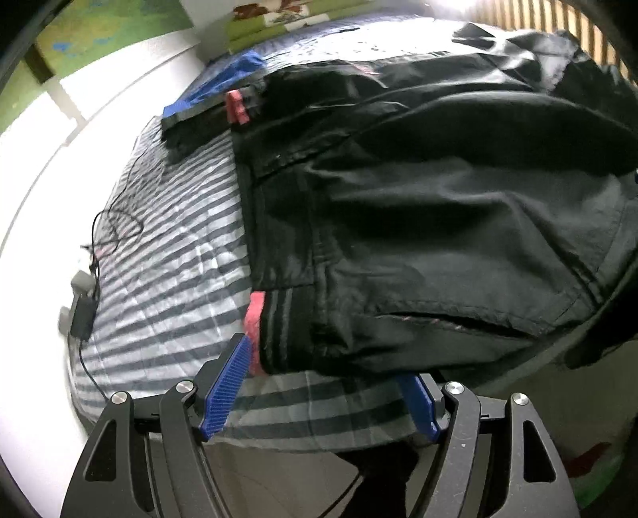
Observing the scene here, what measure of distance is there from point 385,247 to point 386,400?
0.092 meters

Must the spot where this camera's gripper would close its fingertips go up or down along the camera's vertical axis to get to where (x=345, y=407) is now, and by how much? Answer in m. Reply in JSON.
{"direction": "down", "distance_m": 0.041}

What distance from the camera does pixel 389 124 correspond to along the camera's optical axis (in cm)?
18.7

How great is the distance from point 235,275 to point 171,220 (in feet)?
0.495

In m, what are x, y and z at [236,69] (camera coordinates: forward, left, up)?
(0.304, 0.144, 0.350)

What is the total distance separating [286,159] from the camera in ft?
0.733

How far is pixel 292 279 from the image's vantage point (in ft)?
0.527

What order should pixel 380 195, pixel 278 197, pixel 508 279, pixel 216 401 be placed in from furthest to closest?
1. pixel 278 197
2. pixel 380 195
3. pixel 508 279
4. pixel 216 401

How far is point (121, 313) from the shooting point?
0.225m

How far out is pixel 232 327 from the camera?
0.557ft

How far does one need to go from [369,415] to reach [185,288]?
0.185 m

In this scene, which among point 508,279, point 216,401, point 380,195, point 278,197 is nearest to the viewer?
point 216,401

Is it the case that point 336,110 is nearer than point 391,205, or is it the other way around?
point 391,205

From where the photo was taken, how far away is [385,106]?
0.638 feet

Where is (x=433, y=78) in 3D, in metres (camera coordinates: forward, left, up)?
(0.215, -0.145, 0.245)

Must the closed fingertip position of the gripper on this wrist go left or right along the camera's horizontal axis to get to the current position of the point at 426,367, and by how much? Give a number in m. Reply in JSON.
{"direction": "right", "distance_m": 0.046}

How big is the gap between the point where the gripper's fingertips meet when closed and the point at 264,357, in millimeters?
34

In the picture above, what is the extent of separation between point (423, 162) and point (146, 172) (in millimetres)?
494

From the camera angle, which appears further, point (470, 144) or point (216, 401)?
point (470, 144)

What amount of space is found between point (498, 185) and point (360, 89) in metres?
0.202

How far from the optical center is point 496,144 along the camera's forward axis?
0.466 feet

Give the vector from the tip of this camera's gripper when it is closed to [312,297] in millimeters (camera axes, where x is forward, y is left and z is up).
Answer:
(13, 4, 19)

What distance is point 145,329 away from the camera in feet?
0.655

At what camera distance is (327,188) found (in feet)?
0.619

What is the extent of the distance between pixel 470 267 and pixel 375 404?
0.093 meters

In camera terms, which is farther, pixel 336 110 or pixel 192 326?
pixel 336 110

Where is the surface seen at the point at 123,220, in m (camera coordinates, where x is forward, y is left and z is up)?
(0.329, 0.350, 0.090)
